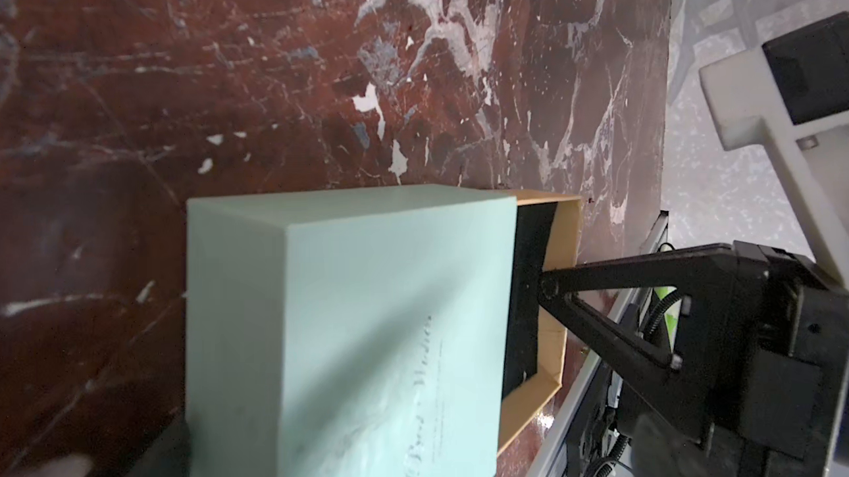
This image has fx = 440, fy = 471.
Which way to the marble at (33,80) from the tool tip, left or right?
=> Left.
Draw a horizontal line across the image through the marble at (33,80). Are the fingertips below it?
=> Yes.
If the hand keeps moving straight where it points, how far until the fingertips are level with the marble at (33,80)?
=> 0.5 inches.
